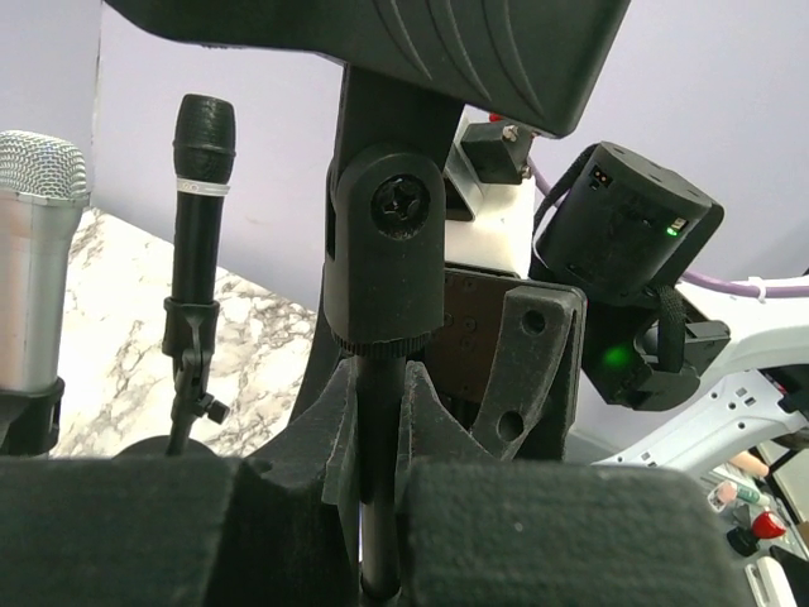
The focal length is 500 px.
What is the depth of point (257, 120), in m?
0.681
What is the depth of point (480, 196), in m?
0.186
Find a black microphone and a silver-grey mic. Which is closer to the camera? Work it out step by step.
Black microphone: at (206, 120), depth ≈ 36.5 cm
Silver-grey mic: at (43, 173), depth ≈ 27.2 cm
Compare the depths: 27.2 < 36.5
Closer: silver-grey mic
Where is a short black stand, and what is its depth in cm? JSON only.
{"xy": [29, 416], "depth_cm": 30.5}
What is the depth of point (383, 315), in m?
0.094
